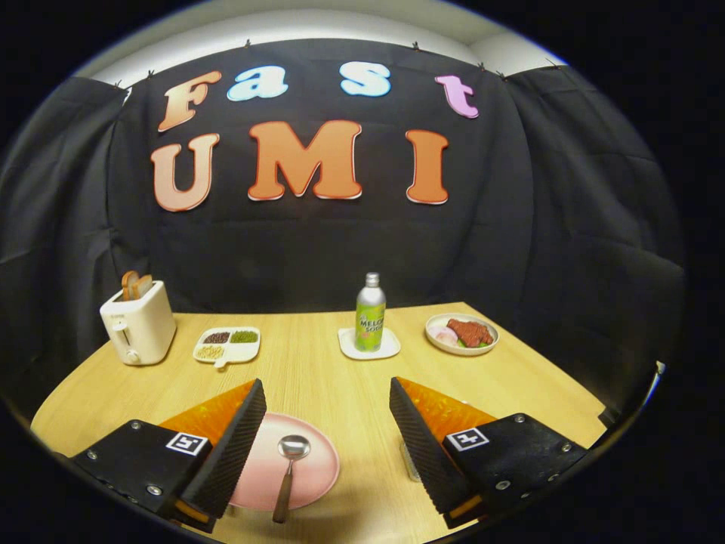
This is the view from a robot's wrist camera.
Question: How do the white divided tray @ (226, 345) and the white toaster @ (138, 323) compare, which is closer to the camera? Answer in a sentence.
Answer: In the depth comparison of the white divided tray @ (226, 345) and the white toaster @ (138, 323), the closer one is the white toaster.

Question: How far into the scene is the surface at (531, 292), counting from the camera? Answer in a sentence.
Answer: Relative to the camera, the surface at (531, 292) sits at a depth of 844 millimeters.

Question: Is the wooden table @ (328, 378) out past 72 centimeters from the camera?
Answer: No.

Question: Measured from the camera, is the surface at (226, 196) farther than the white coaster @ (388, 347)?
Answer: Yes.

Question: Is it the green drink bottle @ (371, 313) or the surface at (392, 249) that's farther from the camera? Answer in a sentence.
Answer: Given the green drink bottle @ (371, 313) and the surface at (392, 249), the farther one from the lens is the surface at (392, 249).

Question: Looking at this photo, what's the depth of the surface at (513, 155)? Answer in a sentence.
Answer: The camera is separated from the surface at (513, 155) by 780 millimeters.

